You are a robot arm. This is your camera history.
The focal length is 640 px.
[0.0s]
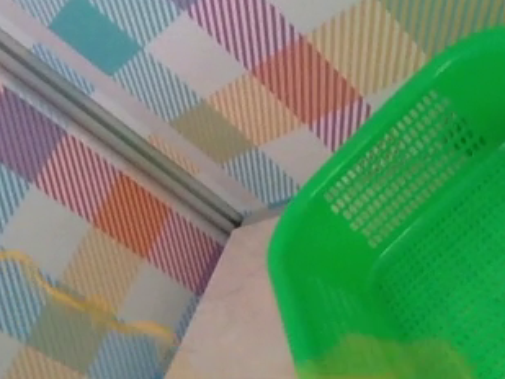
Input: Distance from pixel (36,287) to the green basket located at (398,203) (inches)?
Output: Approximately 17.8 in.
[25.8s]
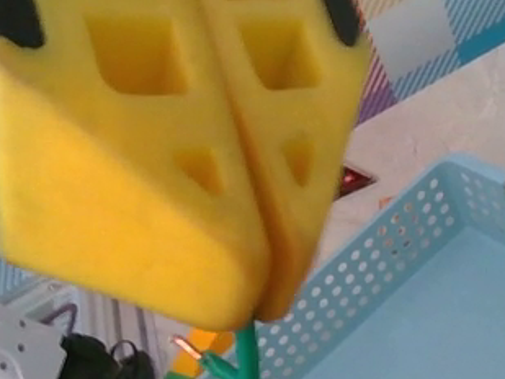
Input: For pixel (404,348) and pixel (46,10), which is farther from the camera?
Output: That would be pixel (404,348).
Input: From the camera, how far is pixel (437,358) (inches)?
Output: 19.5 in.
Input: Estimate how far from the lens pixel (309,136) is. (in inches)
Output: 3.2 in or so.
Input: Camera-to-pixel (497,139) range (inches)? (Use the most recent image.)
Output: Depth: 24.8 in.
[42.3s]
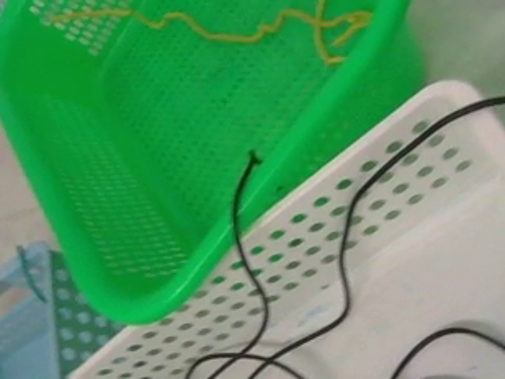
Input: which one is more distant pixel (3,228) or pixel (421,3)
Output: pixel (3,228)
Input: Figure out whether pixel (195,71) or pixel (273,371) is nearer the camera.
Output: Pixel (273,371), by the look of it.
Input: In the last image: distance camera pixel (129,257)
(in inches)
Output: Looks like 16.3 in.
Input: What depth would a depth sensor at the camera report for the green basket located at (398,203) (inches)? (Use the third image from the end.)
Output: 22.9 in or so.
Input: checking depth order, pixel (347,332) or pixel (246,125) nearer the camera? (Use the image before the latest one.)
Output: Pixel (246,125) is nearer.
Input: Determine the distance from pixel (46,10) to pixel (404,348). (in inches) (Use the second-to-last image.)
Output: It's about 19.3 in.
